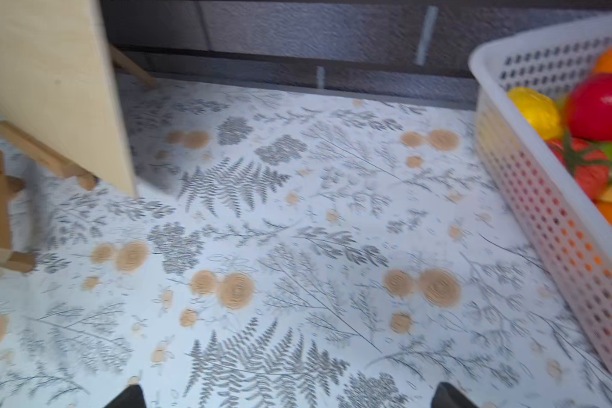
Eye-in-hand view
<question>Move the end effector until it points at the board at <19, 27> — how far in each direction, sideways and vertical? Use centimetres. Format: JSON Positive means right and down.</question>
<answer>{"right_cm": -28.3, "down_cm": -13.5}</answer>
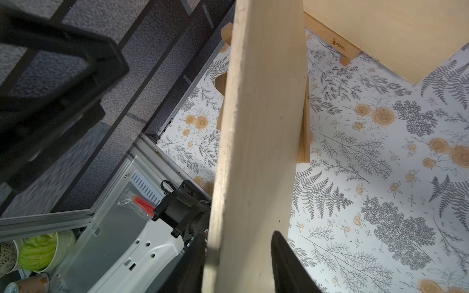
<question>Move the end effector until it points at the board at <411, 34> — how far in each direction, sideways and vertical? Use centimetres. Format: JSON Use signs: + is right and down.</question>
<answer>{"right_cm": 31.2, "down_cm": -12.8}</answer>
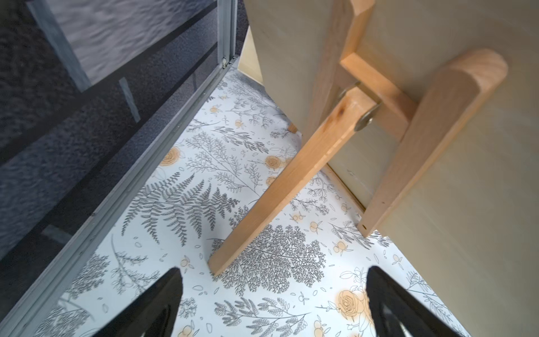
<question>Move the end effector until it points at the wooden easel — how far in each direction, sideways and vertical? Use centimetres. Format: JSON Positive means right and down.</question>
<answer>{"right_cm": 8.1, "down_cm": -6.1}</answer>
